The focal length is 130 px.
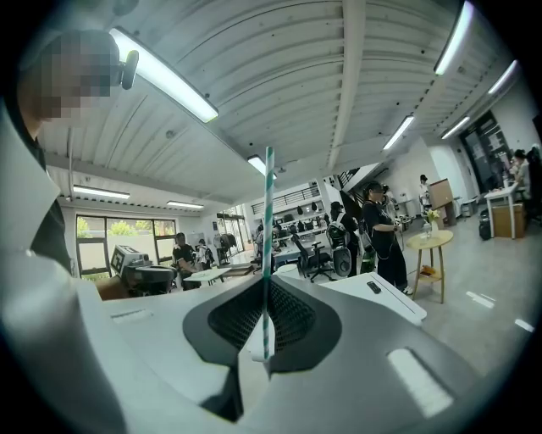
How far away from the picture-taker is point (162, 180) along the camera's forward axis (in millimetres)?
2366

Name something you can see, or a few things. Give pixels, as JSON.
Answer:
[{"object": "straw", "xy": [268, 247]}]

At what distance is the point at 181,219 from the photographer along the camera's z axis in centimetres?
468.6

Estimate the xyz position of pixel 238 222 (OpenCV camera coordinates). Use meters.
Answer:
(-1.302, 0.342, 5.389)

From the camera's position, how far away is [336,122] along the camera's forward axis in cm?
190.7

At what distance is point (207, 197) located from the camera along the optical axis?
3.97m

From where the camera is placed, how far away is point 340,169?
3.83m

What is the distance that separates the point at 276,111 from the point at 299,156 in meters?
1.55

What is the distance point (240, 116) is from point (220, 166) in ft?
4.39

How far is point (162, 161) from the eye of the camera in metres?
1.83

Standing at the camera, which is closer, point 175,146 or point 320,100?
point 320,100

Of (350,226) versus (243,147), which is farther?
(243,147)

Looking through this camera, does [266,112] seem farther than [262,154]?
No

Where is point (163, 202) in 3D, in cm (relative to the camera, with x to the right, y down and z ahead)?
(-347.9, -40.5, 352.1)

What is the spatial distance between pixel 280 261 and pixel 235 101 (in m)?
3.27

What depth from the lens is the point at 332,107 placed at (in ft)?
5.10

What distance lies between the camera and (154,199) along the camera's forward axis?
315.8cm

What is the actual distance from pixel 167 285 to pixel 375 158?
5.40 meters
